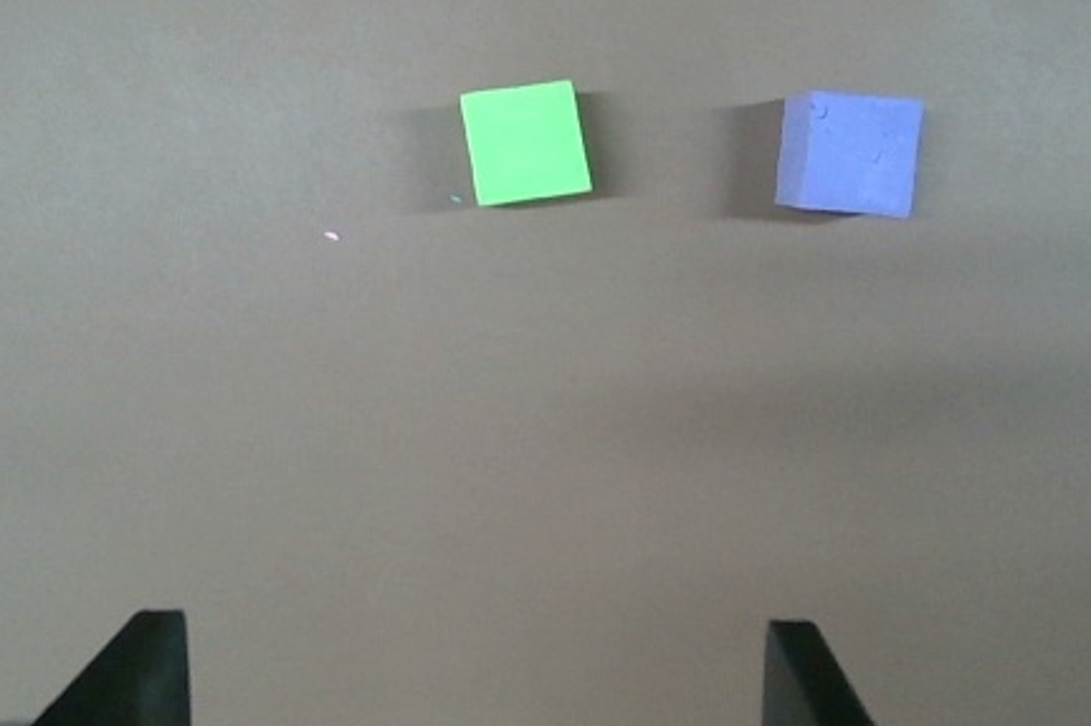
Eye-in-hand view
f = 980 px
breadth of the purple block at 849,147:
7.1 centimetres.
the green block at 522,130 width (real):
5.9 centimetres.
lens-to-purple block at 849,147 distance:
51.6 centimetres.
